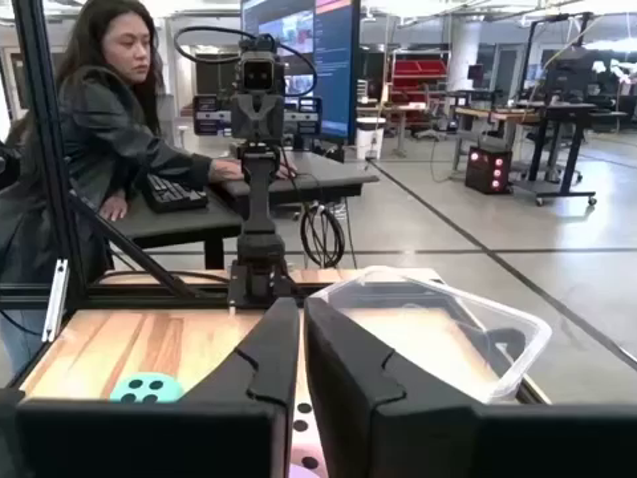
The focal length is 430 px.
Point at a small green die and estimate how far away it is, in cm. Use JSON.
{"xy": [150, 387], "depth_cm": 51.8}
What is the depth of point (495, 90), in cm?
498.8
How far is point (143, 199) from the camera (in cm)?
131.3
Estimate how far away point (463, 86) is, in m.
5.552
